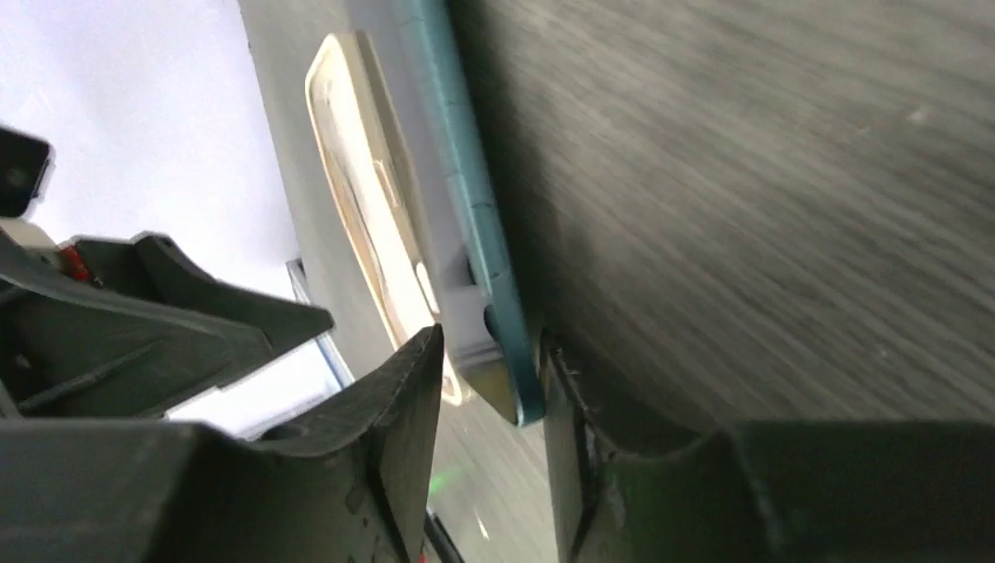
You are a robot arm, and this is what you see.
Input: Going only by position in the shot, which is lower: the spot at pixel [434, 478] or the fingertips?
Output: The spot at pixel [434, 478].
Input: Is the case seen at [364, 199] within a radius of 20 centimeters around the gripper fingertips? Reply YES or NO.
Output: YES.
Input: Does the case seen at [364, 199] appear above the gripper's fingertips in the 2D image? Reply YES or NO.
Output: YES.
